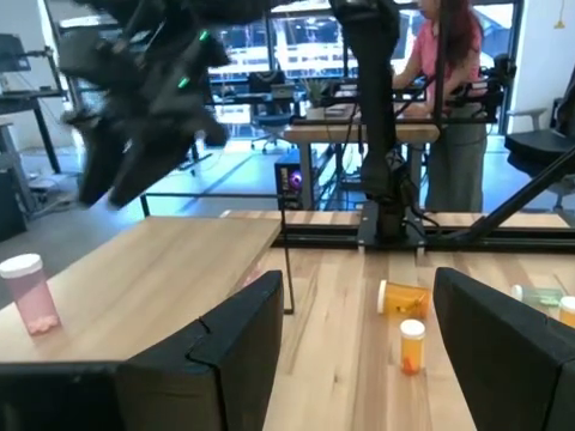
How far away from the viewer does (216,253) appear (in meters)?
0.44

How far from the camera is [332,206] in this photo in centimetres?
272.0

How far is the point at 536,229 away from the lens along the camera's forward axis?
70.0 centimetres

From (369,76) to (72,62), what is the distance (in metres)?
0.41

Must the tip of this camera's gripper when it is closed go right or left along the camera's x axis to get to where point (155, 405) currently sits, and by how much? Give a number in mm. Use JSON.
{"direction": "left", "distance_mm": 34}

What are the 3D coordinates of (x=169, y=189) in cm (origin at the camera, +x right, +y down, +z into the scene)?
(-109.7, -24.1, 375.6)

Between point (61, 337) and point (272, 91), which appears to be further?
point (272, 91)

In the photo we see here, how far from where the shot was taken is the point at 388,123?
627 millimetres

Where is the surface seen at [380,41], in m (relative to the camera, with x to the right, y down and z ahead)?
(0.135, -0.253, 0.553)

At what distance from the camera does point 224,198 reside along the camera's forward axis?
344.7cm

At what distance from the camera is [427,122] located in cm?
193.6

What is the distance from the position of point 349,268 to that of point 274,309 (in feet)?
1.95

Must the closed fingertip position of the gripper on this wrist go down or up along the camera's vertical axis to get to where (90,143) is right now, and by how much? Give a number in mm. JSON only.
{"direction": "up", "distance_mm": 86}

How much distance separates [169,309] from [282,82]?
3941 millimetres

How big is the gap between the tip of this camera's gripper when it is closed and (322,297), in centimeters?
50.1

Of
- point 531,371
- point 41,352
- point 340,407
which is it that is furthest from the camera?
point 340,407

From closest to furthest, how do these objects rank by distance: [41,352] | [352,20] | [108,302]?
[41,352]
[108,302]
[352,20]

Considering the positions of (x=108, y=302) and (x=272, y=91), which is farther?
(x=272, y=91)

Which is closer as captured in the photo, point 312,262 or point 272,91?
point 312,262

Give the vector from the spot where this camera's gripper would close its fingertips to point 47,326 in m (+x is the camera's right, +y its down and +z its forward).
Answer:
(-0.217, 0.071, 0.227)

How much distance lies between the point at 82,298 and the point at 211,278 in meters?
0.12

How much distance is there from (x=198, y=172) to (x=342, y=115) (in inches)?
100.49

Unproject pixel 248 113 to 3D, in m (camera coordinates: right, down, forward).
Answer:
(-0.412, -1.111, 4.273)

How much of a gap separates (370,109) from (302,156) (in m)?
1.45

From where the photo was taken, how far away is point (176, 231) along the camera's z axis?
507 millimetres

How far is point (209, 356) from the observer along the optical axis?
62 millimetres

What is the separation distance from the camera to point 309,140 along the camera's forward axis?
197.3 cm
